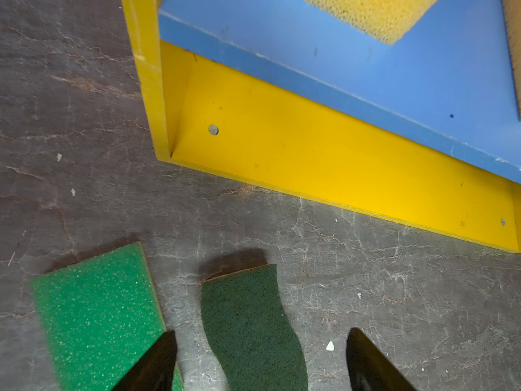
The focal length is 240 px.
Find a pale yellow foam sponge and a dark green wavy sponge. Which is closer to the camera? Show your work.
Pale yellow foam sponge: pixel (384, 18), depth ≈ 11.1 cm
Dark green wavy sponge: pixel (253, 340), depth ≈ 19.2 cm
Depths: 11.1 < 19.2
Closer to the camera: pale yellow foam sponge
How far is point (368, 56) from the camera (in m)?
0.12
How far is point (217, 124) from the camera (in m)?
0.23
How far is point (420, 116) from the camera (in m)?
0.12
